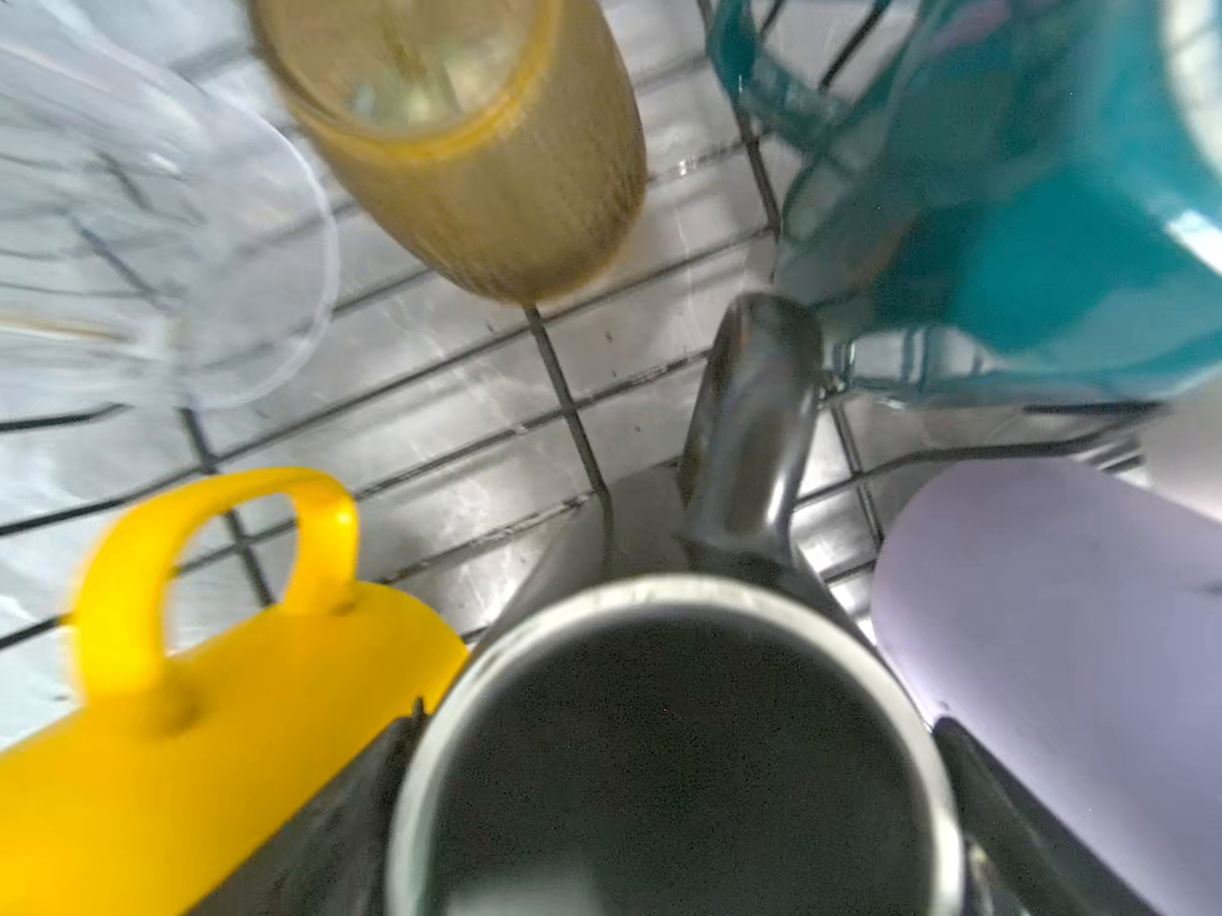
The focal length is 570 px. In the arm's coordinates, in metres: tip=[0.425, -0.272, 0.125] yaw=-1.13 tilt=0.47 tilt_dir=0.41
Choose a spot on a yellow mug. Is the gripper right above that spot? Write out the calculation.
Yellow mug: pixel (156, 750)
Where the gripper would land: (668, 583)
Offset right in the picture ~ -0.087 m
Offset up in the picture ~ 0.000 m
Picture right, in the arm's axes = (cos(yaw), sin(yaw)) = (cos(-1.13), sin(-1.13)) = (0.427, -0.904)
Picture up, in the arm's axes = (-sin(yaw), cos(yaw)) = (0.904, 0.427)
Move = offset right * picture right + offset up * picture up = -0.087 * (0.427, -0.904) + 0.000 * (0.904, 0.427) = (-0.037, 0.079) m
Goal = tip + move = (0.425, -0.272) + (-0.037, 0.079) = (0.388, -0.193) m
Distance to move = sqrt((-0.037)**2 + 0.079**2) = 0.087 m
Lined up (within 0.02 m)? 0.087 >= 0.02, so no
